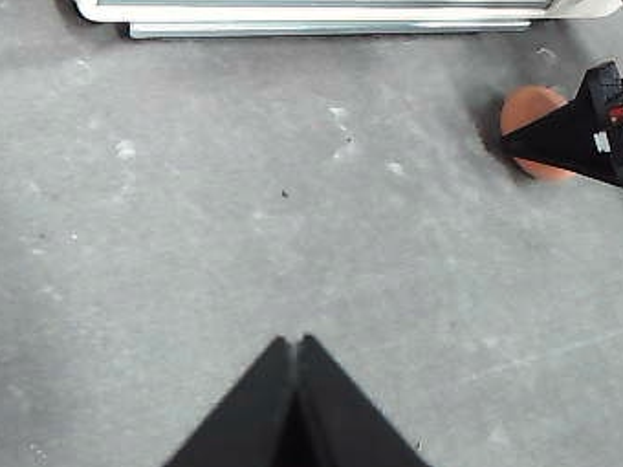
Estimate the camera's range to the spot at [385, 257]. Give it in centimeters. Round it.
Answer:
42
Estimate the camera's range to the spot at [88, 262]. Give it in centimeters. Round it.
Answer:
35
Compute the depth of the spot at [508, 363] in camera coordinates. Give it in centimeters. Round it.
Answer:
42
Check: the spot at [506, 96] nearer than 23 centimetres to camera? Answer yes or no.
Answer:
No
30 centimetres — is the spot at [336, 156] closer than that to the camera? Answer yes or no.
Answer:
No
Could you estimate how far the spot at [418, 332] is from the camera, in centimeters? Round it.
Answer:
40
